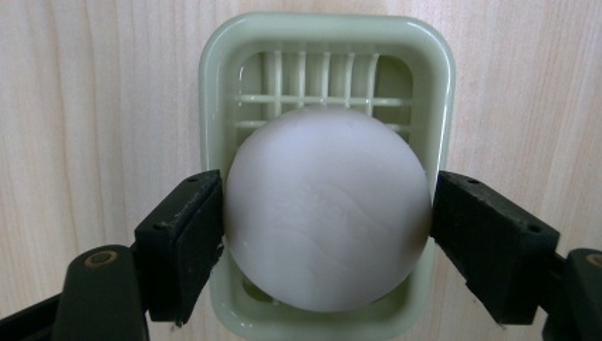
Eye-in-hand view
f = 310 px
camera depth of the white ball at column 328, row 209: 2.8 inches
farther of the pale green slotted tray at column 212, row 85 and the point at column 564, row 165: the point at column 564, row 165
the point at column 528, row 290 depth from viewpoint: 2.7 inches
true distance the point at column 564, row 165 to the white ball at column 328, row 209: 5.4 inches
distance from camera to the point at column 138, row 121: 5.2 inches
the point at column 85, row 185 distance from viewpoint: 5.5 inches
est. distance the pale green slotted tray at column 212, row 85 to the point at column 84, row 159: 3.2 inches
